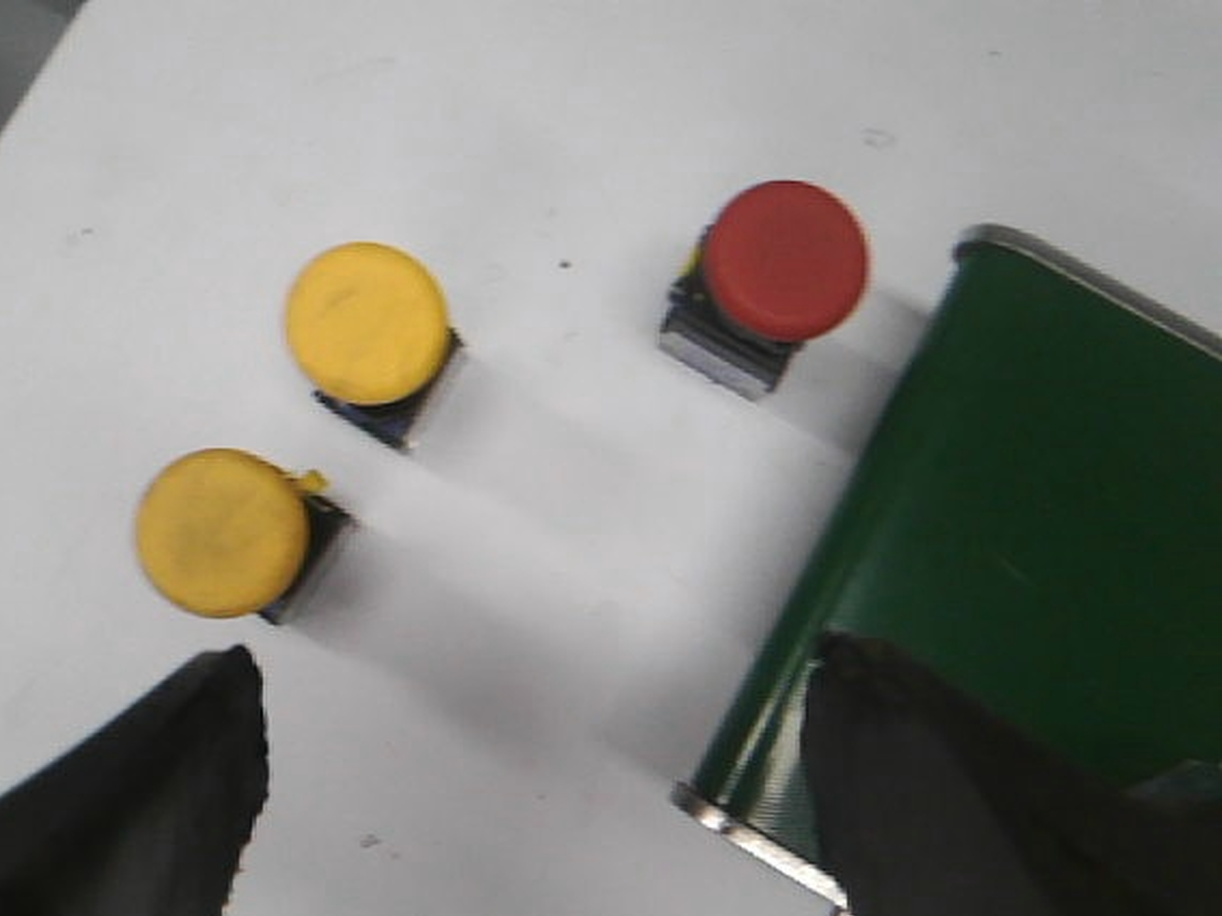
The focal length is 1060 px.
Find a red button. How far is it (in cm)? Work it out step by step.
Location: (783, 259)
Opposite edges: (728, 204), (843, 318)
Size in pixels = √((843 − 728)² + (318 − 204)²) = 162 px
True size ≈ 3.8 cm
Depth = focal length × true size ÷ size in pixels = 1060 × 3.8 ÷ 162 = 24.9 cm
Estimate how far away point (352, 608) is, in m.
0.310
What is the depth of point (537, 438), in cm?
31.7
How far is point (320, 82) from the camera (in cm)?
32.8
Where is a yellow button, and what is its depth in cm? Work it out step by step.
Location: (367, 322)
Opposite edges: (287, 324), (447, 324)
Size in pixels = 447 − 287 = 160 px
True size ≈ 3.6 cm
Depth = focal length × true size ÷ size in pixels = 1060 × 3.6 ÷ 160 = 23.9 cm
